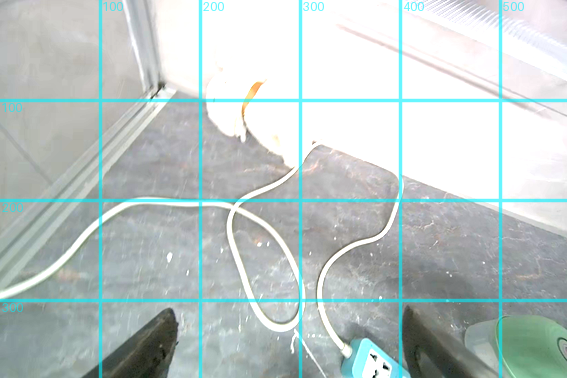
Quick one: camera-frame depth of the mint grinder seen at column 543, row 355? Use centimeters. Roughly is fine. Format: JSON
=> {"result_cm": 28}
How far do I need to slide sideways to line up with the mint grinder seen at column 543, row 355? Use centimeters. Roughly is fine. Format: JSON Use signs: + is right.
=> {"right_cm": 31}
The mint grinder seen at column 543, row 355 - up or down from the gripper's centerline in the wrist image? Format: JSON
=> {"result": "down"}
